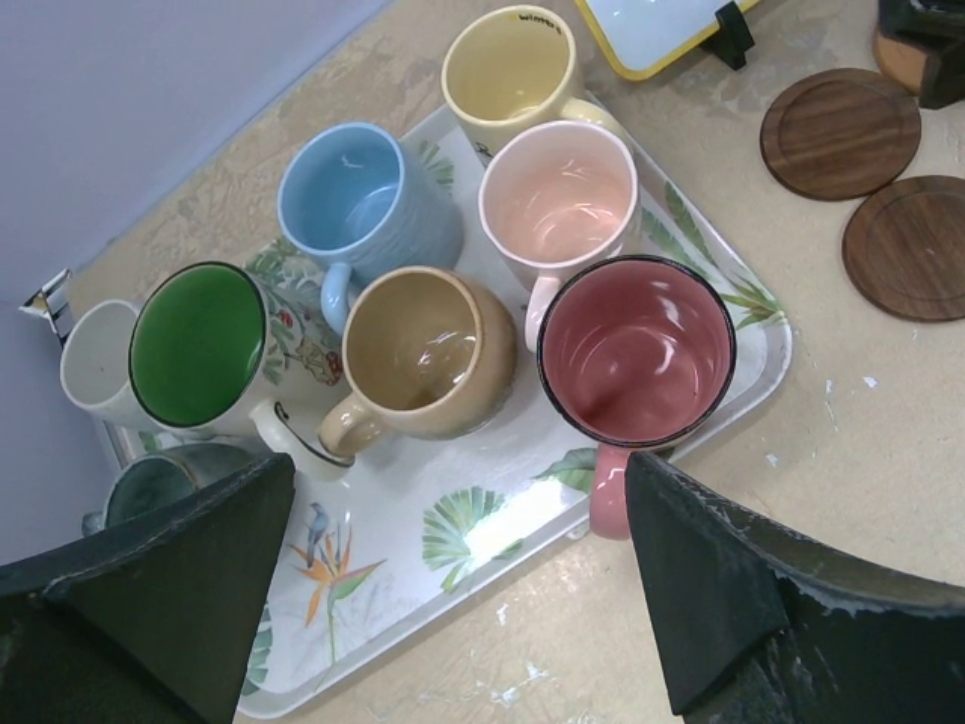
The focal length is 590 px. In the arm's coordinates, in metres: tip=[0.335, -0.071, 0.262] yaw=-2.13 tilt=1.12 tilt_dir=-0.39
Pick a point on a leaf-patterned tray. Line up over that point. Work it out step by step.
Leaf-patterned tray: pixel (427, 521)
Spot straight below the gripper: (596, 499)
Error right in the picture ≈ -0.113 m
Error up in the picture ≈ -0.013 m
Picture right, in the arm's axes = (cos(yaw), sin(yaw)) = (cos(-2.13), sin(-2.13)) = (-0.531, -0.848)
Picture up, in the arm's axes = (-sin(yaw), cos(yaw)) = (0.848, -0.531)
Move = error right * picture right + error up * picture up = -0.113 * (-0.531, -0.848) + (-0.013) * (0.848, -0.531) = (0.049, 0.103) m
New position = tip + move = (0.335, -0.071) + (0.049, 0.103) = (0.384, 0.032) m
Length of the move = sqrt(0.049^2 + 0.103^2) = 0.114 m
Lined up before the move (within 0.02 m)? 0.114 >= 0.02, so no
